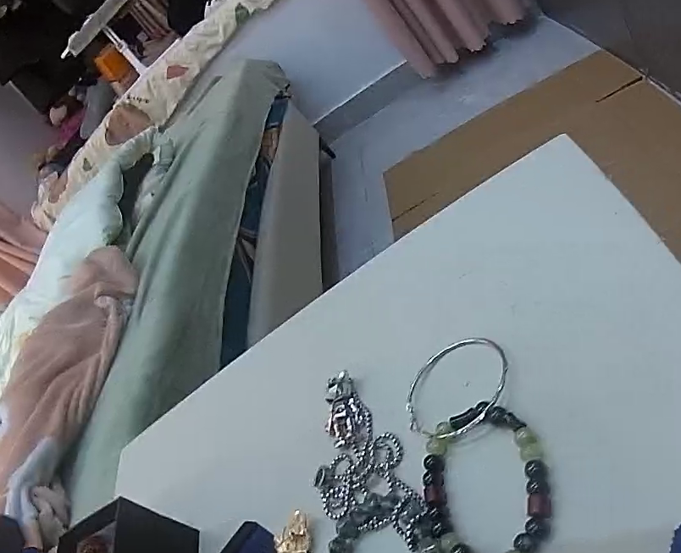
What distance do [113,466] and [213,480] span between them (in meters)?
0.20

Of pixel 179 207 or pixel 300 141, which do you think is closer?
pixel 179 207

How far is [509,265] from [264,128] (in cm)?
115.0

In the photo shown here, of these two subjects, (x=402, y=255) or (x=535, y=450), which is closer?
(x=535, y=450)

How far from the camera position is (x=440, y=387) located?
0.750ft

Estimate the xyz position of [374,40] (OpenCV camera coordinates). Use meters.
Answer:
(0.072, -0.796, 1.627)

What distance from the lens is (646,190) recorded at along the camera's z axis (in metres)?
0.78

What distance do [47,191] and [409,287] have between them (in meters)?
2.17

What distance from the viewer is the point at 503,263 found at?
0.817 ft

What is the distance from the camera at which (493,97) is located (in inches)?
52.41

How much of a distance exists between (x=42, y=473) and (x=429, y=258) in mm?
491

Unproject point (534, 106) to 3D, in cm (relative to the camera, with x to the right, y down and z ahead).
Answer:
(44.6, -43.5, 117.5)

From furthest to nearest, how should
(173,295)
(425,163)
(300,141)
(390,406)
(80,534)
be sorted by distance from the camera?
(300,141) → (425,163) → (173,295) → (80,534) → (390,406)

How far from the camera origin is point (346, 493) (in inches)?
9.00

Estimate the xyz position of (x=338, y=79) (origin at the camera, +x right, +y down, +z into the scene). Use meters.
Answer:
(-0.037, -0.678, 1.711)

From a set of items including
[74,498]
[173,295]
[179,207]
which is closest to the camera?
[74,498]

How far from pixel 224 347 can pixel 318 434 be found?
45.5 centimetres

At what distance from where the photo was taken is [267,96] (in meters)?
1.45

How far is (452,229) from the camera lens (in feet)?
0.96

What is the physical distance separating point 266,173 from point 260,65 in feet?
1.91

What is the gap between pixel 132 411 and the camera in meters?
0.51

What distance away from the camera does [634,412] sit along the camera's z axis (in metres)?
0.16

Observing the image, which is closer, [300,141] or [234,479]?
[234,479]
